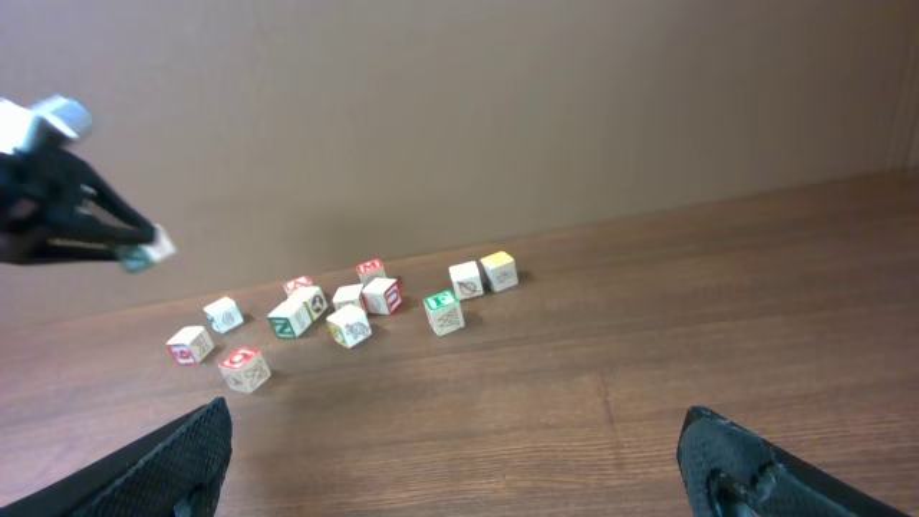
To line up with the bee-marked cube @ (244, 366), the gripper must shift left.
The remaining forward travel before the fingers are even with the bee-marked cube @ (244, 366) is 27.7 cm.
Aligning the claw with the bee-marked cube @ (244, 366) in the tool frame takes 19.8 cm left and 20.1 cm down.
